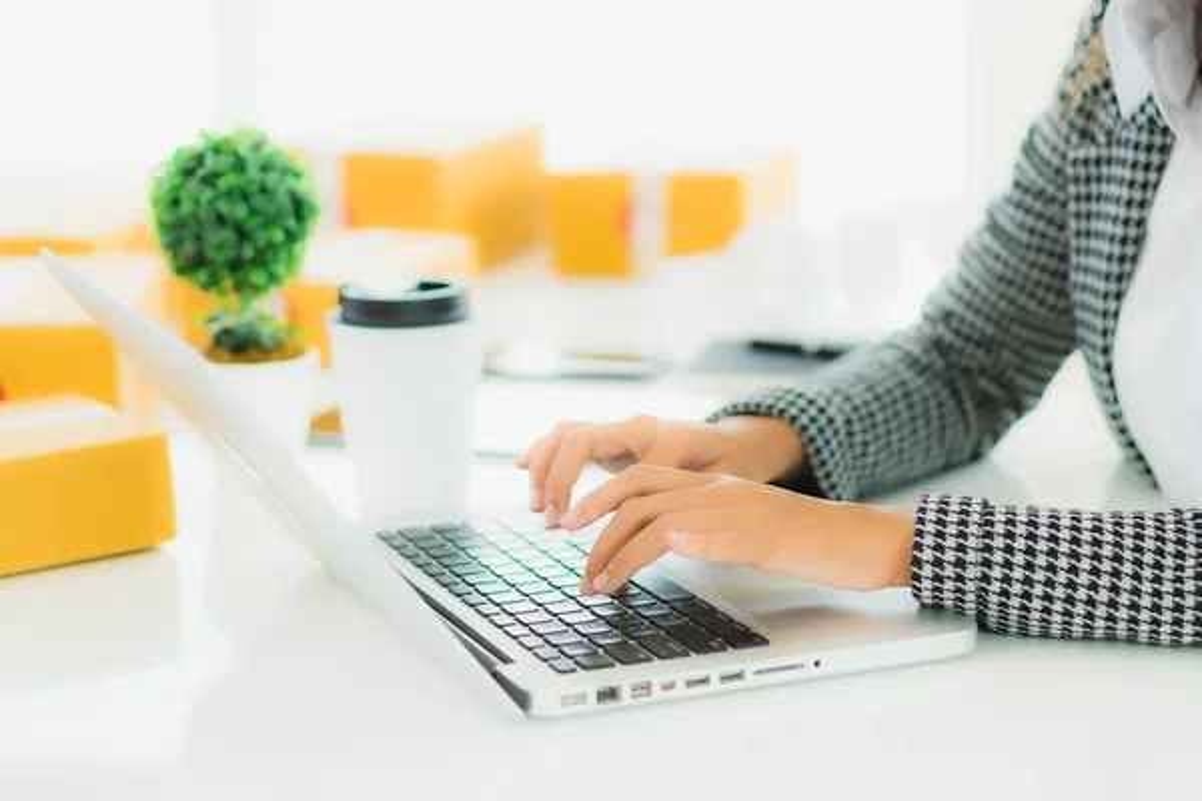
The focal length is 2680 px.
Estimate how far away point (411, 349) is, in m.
1.424
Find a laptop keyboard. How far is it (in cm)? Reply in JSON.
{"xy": [555, 601], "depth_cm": 128.4}
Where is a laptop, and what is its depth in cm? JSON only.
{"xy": [539, 571], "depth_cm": 132.3}
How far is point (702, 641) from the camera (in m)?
1.245
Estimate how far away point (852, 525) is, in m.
1.298
